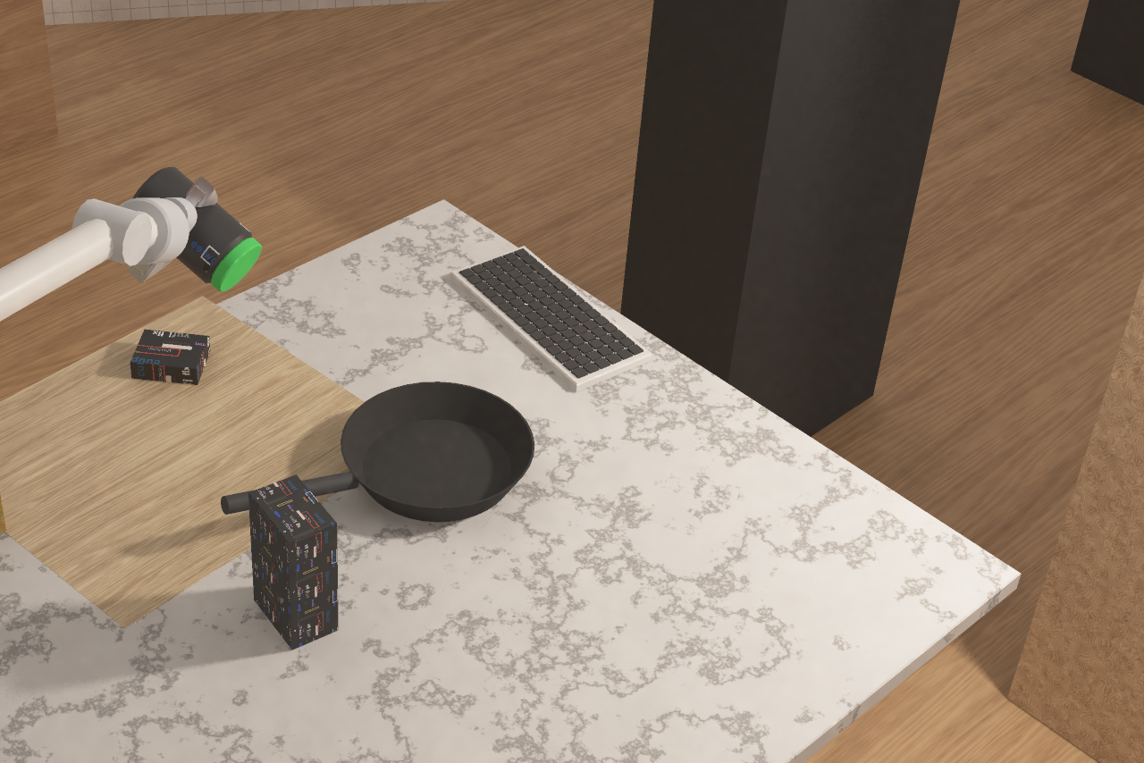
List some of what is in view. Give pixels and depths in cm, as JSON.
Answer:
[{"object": "box", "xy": [294, 561], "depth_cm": 199.9}, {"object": "pan", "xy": [428, 452], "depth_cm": 235.1}]

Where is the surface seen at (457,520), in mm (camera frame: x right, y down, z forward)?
(-140, 169, 2263)

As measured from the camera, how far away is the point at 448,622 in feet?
6.99

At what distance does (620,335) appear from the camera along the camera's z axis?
2.55 meters

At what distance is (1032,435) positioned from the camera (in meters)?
3.76

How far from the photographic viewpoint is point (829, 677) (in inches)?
82.87

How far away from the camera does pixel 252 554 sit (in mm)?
2087

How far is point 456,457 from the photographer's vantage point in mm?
2347

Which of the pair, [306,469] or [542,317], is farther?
[542,317]

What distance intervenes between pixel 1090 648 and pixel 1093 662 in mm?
27

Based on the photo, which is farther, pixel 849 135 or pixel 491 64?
pixel 491 64

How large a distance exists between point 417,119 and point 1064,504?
185.4cm

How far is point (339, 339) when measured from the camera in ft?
8.29

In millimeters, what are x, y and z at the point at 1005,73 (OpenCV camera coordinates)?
(1148, -816, 4935)

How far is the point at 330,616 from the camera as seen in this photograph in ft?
6.84

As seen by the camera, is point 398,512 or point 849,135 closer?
point 398,512

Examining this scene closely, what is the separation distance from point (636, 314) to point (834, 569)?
4.166ft

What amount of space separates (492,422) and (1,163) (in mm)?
2307
